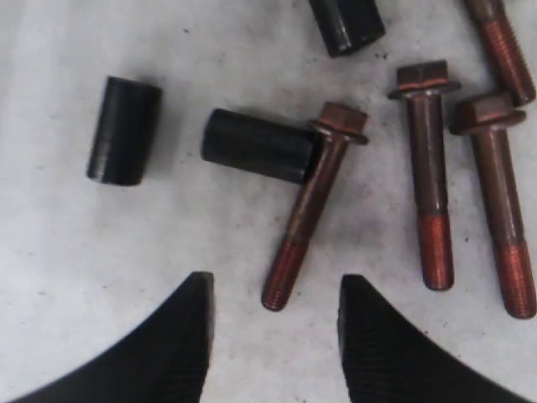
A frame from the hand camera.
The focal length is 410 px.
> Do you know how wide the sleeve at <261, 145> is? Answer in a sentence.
Width-wise, the sleeve at <261, 145> comes in at 1.7 centimeters.
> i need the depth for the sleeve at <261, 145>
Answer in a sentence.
The camera sees the sleeve at <261, 145> at a depth of 12.7 centimeters.
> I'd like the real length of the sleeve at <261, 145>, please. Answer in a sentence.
The length of the sleeve at <261, 145> is about 3.6 centimeters.
